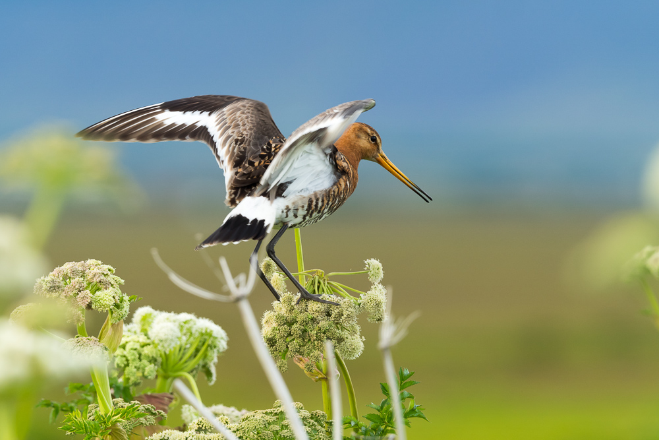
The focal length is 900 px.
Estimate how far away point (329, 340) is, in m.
0.98
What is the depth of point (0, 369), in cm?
75.5
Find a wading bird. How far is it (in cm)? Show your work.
Pixel: (264, 161)
Endpoints: (80, 132), (428, 200)
Size in pixels = sqrt((428 - 80)**2 + (200 - 132)**2) = 355 px
Actual size ~ 43.0 cm
Depth = focal length * actual size / size in pixels = 900 * 43.0 / 355 = 109.0 cm
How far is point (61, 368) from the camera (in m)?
0.77
